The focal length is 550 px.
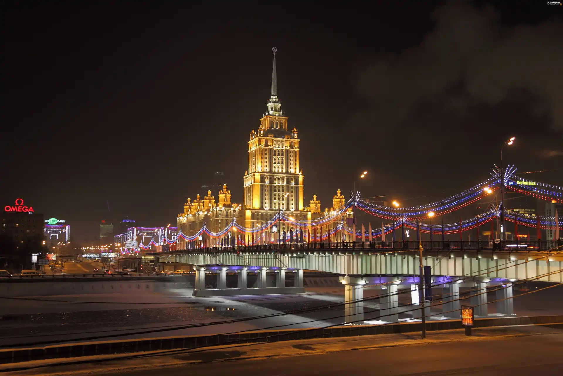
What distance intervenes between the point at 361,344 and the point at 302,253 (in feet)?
149

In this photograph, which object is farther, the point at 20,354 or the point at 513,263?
the point at 513,263

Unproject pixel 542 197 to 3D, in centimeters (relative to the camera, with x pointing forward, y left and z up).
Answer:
(4675, -2196, -78)

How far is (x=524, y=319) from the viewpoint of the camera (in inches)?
1587

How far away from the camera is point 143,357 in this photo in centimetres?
2712

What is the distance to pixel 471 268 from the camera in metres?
42.0

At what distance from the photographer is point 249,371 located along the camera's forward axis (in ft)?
78.5

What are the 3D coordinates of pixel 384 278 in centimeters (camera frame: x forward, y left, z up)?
(5847, -1086, -954)

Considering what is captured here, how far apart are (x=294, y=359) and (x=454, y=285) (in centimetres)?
3693

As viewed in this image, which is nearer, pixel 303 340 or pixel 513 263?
pixel 303 340

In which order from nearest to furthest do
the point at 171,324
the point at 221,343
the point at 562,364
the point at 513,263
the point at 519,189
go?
the point at 562,364
the point at 221,343
the point at 513,263
the point at 519,189
the point at 171,324

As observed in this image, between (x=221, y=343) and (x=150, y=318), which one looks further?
(x=150, y=318)

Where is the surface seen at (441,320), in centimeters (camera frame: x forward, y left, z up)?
(4956, -1432, -1178)

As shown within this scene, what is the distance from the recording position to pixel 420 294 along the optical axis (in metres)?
51.7

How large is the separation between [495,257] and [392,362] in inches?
682

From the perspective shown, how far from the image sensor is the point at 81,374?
75.5 ft

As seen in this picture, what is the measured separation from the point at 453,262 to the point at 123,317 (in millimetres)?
46053

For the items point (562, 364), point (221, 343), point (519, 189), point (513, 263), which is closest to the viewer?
point (562, 364)

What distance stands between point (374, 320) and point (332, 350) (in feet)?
94.5

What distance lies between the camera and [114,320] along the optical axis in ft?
229

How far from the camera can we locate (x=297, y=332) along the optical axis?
32531 mm

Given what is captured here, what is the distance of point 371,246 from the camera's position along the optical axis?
55781mm

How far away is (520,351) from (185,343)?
1773 cm
